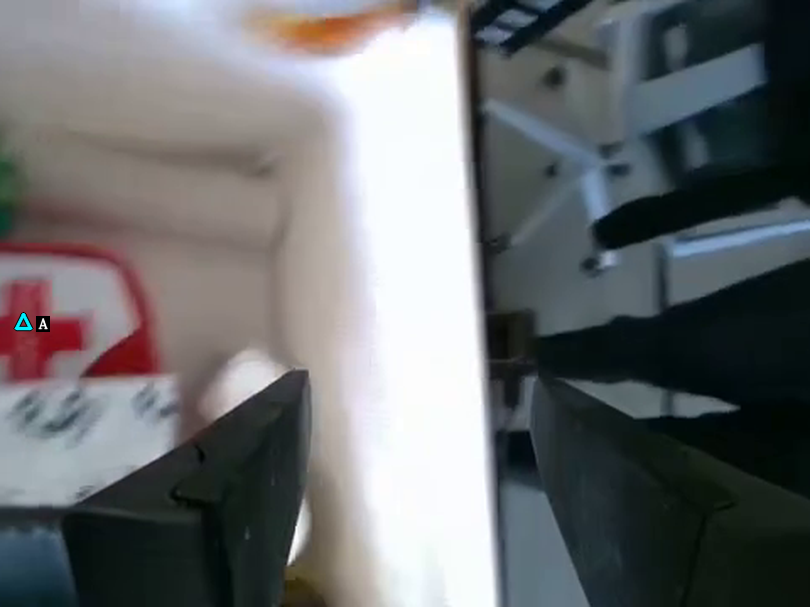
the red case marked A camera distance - 256 mm
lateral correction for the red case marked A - left 180 mm
